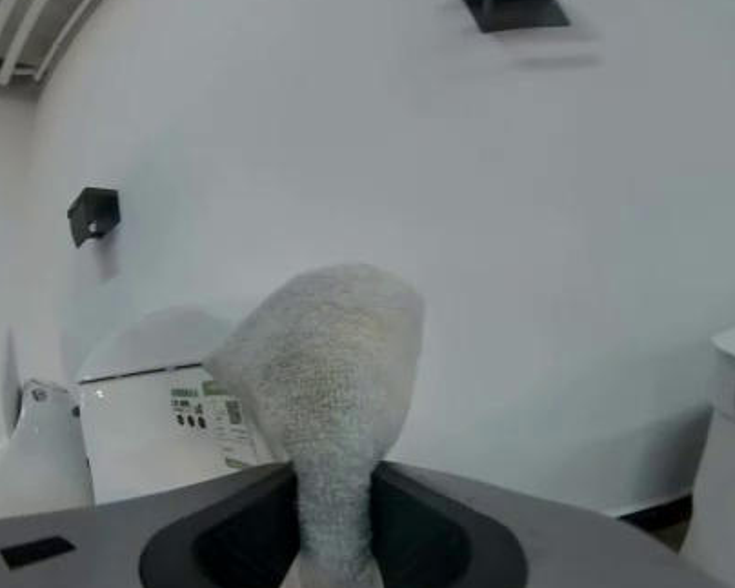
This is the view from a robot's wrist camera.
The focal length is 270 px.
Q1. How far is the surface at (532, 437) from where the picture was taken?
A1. 44.9 cm

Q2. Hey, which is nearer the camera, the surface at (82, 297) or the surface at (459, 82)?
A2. the surface at (459, 82)

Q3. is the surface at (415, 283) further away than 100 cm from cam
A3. no

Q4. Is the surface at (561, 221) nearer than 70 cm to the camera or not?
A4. yes

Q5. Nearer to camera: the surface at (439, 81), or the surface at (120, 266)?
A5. the surface at (439, 81)

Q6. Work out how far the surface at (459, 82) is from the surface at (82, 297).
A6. 143.7 cm

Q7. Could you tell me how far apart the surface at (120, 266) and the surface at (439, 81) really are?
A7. 101.7 cm

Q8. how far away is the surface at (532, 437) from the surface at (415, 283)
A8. 37.2 cm

